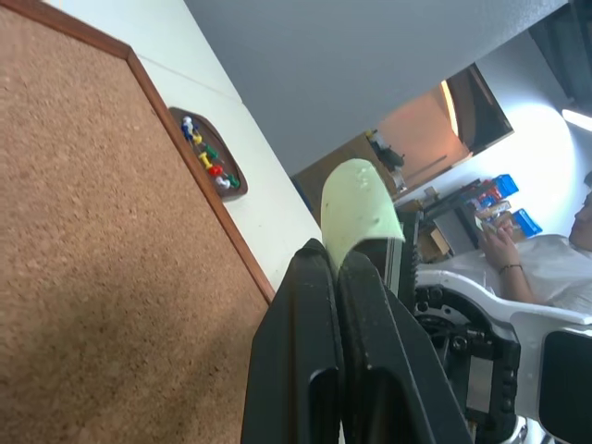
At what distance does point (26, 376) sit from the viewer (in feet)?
0.347

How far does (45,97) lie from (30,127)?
0.086ft

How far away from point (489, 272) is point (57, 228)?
104.0 cm

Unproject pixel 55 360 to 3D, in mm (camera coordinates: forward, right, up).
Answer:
(115, -76, -43)

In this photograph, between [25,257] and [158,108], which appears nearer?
[25,257]

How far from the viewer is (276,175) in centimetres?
54.5

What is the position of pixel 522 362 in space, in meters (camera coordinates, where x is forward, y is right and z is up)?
(0.137, 0.086, -0.053)

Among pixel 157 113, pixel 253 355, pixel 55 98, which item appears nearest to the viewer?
pixel 253 355

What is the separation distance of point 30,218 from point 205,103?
0.329 m

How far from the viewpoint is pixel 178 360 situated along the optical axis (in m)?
0.162

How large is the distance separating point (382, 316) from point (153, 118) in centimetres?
24.6

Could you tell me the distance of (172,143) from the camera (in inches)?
10.62

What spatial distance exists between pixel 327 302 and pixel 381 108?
95.1 cm

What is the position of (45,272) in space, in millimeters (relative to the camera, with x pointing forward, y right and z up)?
(128, -88, -17)

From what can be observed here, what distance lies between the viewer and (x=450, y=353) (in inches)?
5.43

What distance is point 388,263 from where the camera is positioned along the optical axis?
0.148 meters

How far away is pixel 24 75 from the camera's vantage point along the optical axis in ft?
0.552

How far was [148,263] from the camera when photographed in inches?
6.97

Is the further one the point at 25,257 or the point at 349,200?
the point at 25,257

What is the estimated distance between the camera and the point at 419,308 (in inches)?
6.29

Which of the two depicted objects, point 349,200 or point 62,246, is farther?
point 62,246

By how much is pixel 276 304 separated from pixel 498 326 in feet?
0.372

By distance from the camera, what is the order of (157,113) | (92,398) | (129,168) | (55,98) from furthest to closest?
(157,113), (129,168), (55,98), (92,398)
